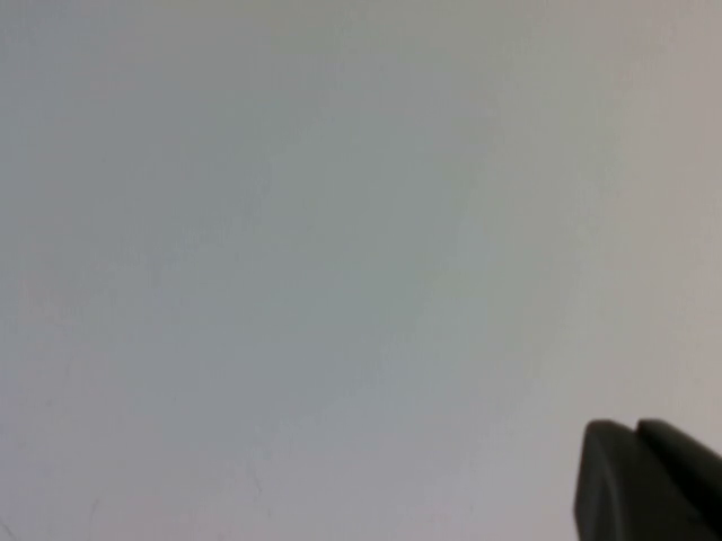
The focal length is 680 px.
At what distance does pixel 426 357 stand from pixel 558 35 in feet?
0.840

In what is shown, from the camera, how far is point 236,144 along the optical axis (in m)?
0.526

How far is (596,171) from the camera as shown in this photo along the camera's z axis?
1.669 feet

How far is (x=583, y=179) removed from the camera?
51.1 centimetres

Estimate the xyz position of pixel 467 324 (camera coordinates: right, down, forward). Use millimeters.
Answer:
(86, 30, 537)

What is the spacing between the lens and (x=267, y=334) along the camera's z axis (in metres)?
0.556

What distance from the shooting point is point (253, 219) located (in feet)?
1.762

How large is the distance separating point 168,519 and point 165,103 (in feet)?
1.111

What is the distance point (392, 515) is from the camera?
0.568 m

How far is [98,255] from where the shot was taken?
1.809ft

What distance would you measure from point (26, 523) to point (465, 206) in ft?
1.472

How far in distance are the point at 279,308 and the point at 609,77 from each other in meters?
0.301

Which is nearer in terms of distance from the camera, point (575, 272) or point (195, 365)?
point (575, 272)

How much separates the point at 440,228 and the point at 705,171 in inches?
7.64

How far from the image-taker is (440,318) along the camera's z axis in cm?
53.8

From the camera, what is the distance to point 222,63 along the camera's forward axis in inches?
20.06

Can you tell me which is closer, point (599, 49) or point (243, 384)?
point (599, 49)

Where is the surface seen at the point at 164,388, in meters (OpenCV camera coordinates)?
(-0.162, 0.086, 0.574)

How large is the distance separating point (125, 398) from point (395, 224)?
0.268m

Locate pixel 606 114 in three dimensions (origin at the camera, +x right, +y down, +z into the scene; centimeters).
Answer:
(17.9, -12.4, 49.9)

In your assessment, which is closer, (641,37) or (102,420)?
(641,37)
